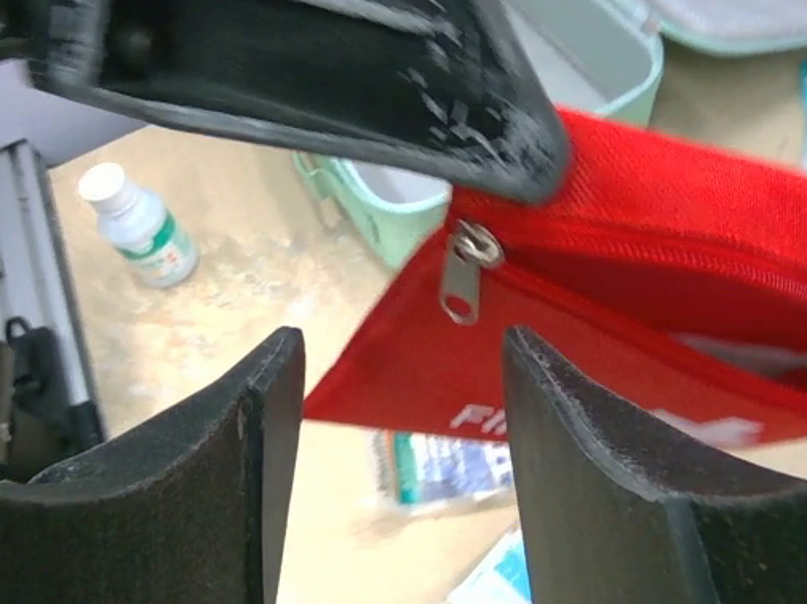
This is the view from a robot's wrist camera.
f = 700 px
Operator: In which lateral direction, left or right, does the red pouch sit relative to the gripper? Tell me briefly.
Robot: Right, that's it.
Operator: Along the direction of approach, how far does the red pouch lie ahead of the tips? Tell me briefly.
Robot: 0.3 inches ahead.
